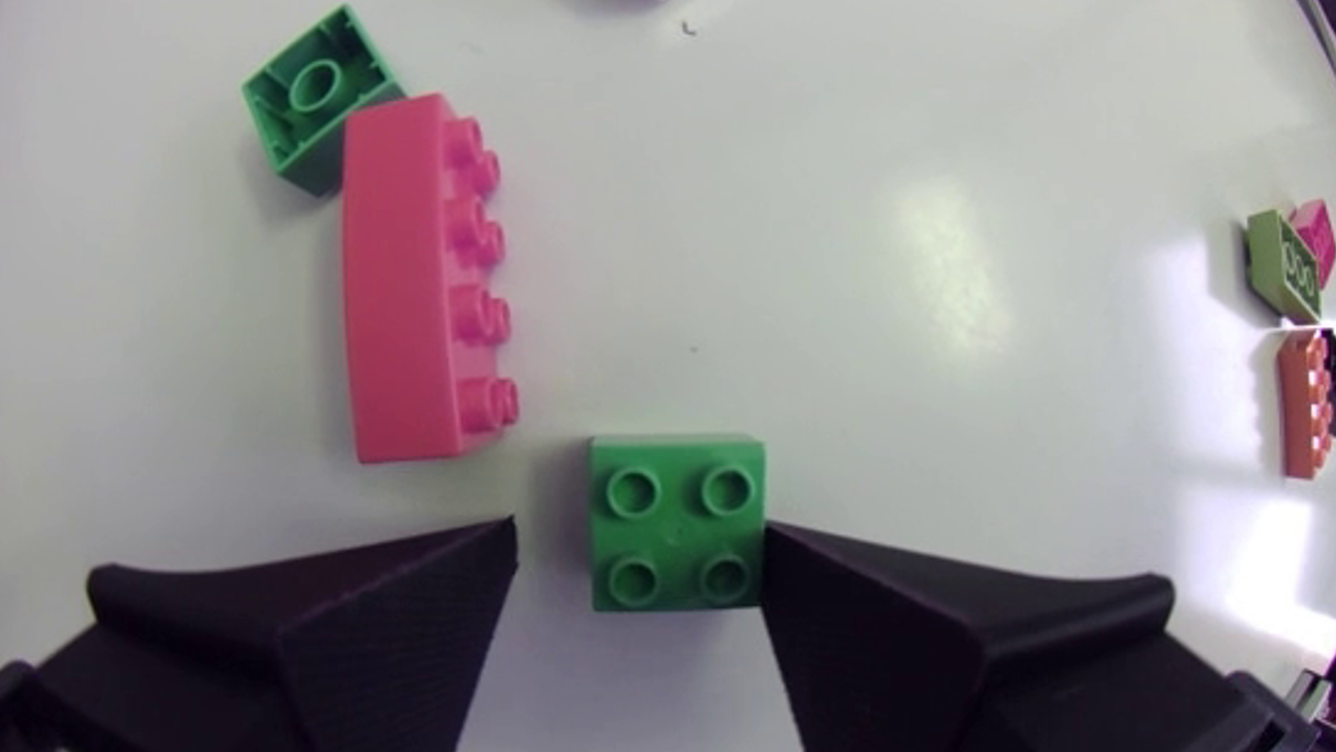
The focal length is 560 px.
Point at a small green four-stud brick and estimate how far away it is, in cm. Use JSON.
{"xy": [679, 519], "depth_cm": 10.6}
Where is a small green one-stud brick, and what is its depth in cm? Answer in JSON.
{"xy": [321, 94], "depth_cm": 10.2}
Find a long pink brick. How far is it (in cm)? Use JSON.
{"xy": [412, 284], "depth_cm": 8.4}
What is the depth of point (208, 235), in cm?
11.7
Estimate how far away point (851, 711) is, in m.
0.07
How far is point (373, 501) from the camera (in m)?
0.12
